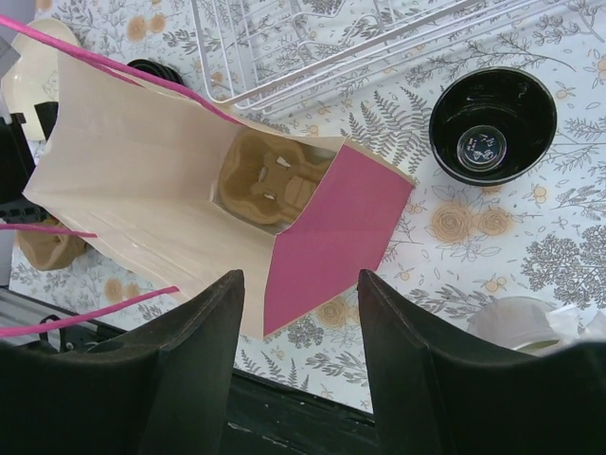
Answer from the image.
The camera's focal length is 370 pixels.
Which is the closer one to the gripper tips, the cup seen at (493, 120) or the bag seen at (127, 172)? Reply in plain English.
Between the bag seen at (127, 172) and the cup seen at (493, 120), the end-of-arm tool is nearest to the bag.
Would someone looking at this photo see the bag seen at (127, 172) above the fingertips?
Yes.
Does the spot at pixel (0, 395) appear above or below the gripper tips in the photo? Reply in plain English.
In the photo, the spot at pixel (0, 395) is below the gripper tips.
